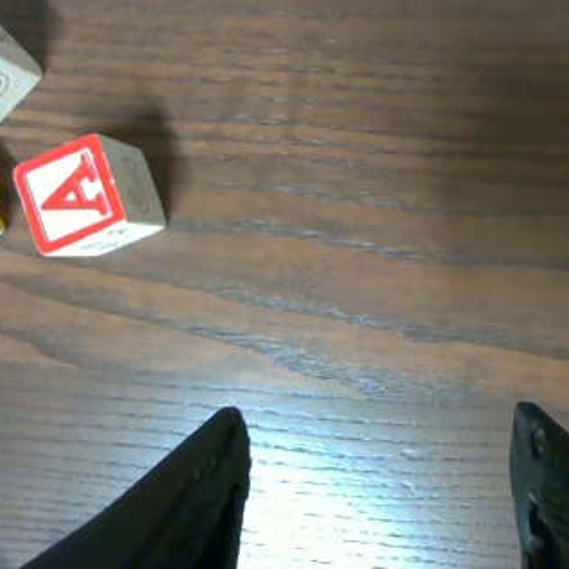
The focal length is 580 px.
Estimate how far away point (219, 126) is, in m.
0.202
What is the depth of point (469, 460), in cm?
19.2
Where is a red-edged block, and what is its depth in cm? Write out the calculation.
Location: (84, 186)
Edge pixels: (28, 217), (150, 175)
Apparent size = √((150 - 28)² + (217 - 175)²) = 129 px
Actual size ≈ 3.9 cm
Distance = focal length × actual size / apparent size = 580 × 3.9 / 129 = 17.5 cm
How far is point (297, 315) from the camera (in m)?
0.198
